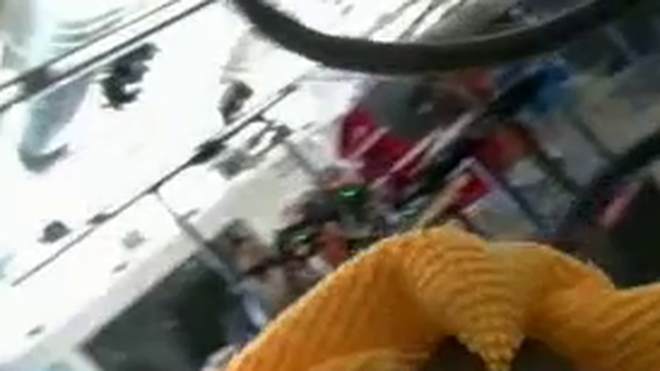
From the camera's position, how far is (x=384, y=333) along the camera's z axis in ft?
0.31

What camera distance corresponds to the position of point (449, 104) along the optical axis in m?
4.58

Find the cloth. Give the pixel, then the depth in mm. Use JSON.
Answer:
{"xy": [470, 287], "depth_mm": 93}

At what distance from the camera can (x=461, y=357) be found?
93mm

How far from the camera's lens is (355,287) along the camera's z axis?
0.10 m
